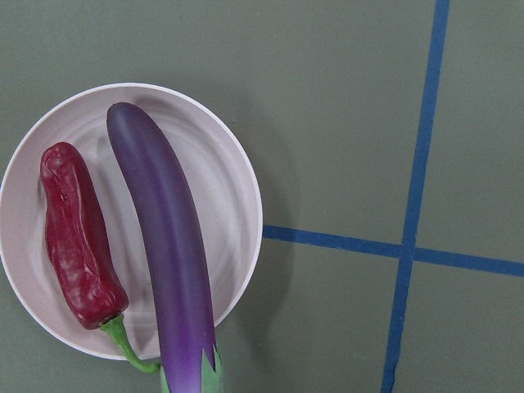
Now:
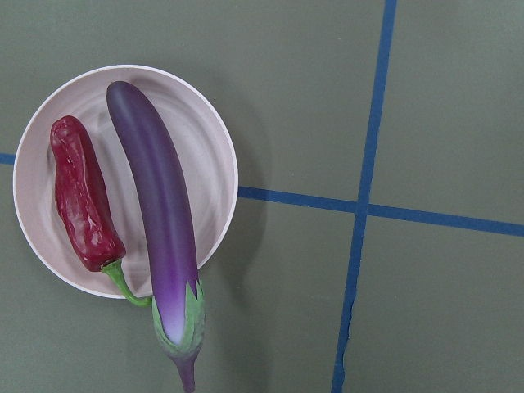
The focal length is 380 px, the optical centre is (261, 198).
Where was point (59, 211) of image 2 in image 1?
[50, 256]
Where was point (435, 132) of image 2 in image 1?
[494, 163]
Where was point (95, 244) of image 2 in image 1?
[92, 298]
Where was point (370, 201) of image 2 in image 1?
[417, 245]
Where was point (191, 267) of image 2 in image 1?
[208, 331]
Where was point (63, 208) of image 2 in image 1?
[55, 253]
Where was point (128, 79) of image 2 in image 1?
[132, 100]
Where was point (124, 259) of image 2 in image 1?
[126, 310]
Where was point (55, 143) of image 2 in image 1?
[46, 176]
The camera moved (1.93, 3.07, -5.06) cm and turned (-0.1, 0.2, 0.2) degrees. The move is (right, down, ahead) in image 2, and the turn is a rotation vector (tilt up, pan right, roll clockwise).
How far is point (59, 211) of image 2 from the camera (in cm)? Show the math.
Same point in image 1: (50, 256)
Lens distortion: small
Corrected for the turn = (50, 256) rotated by (0.1, -0.2, -0.2) degrees = (49, 256)
Parallax in y = 256 − 211 = 45 px
Pixels from centre = 256 − 198 = 58 px
Depth = (focal length × move down − pixels from centre × move ahead) ÷ parallax = (380 × 3.07 − 58 × (-5.06)) ÷ 45 = (1166.6 − (-293.48)) ÷ 45 = 1460.08 ÷ 45 = 32.4 cm
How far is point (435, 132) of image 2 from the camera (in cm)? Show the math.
Same point in image 1: (494, 163)
Lens distortion: small
Corrected for the turn = (494, 163) rotated by (0.1, -0.2, -0.2) degrees = (492, 162)
Parallax in x = 492 − 435 = 57 px
Pixels from centre = 492 − 261 = 231 px
Depth = (focal length × move right − pixels from centre × move ahead) ÷ parallax = (380 × 1.93 − 231 × (-5.06)) ÷ 57 = (733.4 − (-1168.86)) ÷ 57 = 1902.26 ÷ 57 = 33.4 cm
